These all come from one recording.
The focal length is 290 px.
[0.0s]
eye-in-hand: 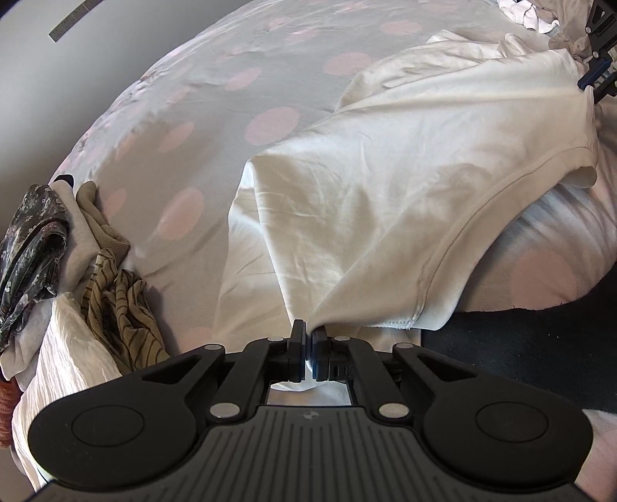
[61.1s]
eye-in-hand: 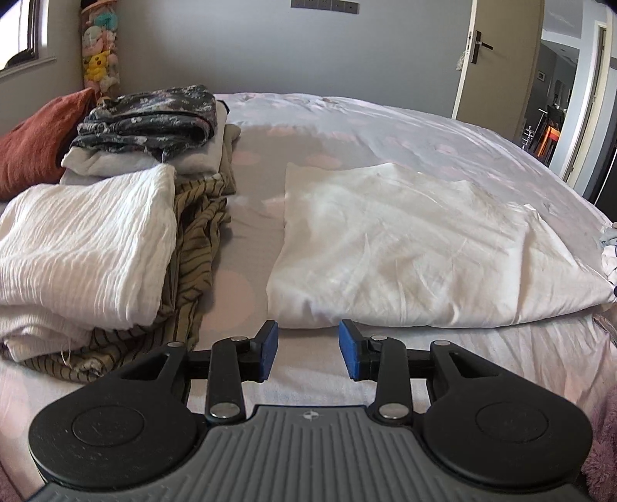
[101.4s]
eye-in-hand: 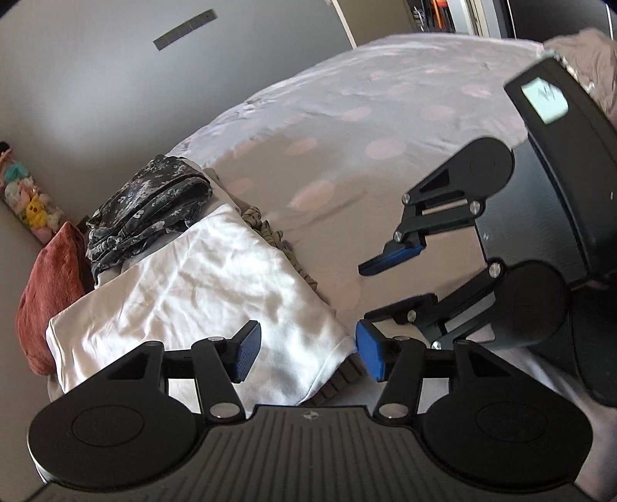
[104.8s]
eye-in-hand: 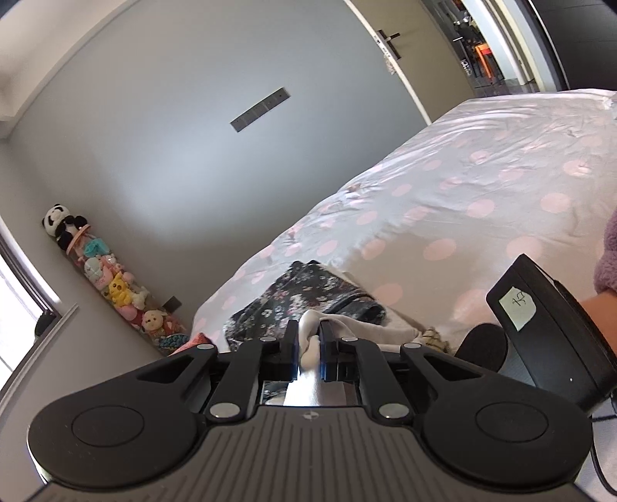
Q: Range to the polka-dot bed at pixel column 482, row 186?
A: 23.9 in
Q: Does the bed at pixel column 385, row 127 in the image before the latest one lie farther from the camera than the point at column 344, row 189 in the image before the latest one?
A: Yes
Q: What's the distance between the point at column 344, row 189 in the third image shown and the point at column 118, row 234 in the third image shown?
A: 13.3 in
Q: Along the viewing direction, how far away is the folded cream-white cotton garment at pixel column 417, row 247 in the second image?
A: 13.6 in
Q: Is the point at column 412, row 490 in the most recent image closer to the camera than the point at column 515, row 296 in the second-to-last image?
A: Yes
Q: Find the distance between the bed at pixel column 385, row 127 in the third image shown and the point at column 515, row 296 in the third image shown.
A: 17.7 in
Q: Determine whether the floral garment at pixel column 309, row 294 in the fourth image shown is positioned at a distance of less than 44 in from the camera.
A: Yes
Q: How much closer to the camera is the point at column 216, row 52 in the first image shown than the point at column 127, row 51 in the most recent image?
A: 29.3 in
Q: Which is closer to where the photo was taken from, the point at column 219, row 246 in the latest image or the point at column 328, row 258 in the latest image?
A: The point at column 328, row 258 in the latest image
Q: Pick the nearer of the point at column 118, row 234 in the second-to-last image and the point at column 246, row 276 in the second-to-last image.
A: The point at column 246, row 276 in the second-to-last image
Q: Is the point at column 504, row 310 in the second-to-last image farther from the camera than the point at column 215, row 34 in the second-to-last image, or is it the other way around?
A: The point at column 215, row 34 in the second-to-last image
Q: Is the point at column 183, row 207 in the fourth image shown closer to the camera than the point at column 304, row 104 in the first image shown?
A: No
